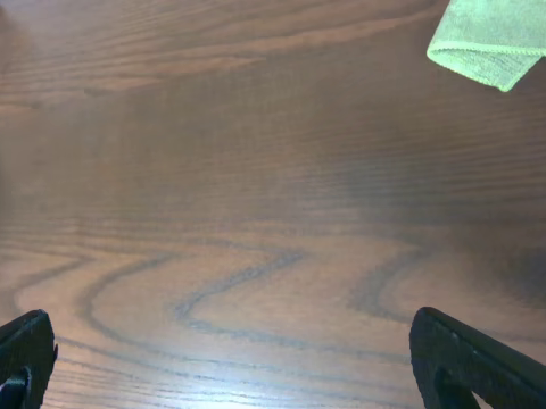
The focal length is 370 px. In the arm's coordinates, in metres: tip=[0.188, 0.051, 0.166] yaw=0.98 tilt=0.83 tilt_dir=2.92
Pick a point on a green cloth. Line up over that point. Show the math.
Green cloth: at (496, 34)
Spot straight below the gripper: (321, 333)
Error right in the picture ≈ 0.139 m
Error up in the picture ≈ 0.203 m
Picture right, in the arm's axes = (cos(yaw), sin(yaw)) = (cos(0.98), sin(0.98)) = (0.557, 0.830)
Picture up, in the arm's axes = (-sin(yaw), cos(yaw)) = (-0.830, 0.557)
Move = error right × picture right + error up × picture up = 0.139 × (0.557, 0.830) + 0.203 × (-0.830, 0.557) = (-0.091, 0.228) m
New position = tip + move = (0.188, 0.051) + (-0.091, 0.228) = (0.097, 0.279) m
Distance to move = √((-0.091)² + 0.228²) = 0.245 m
Already lined up (within 0.02 m)? 0.245 ≥ 0.02, so no
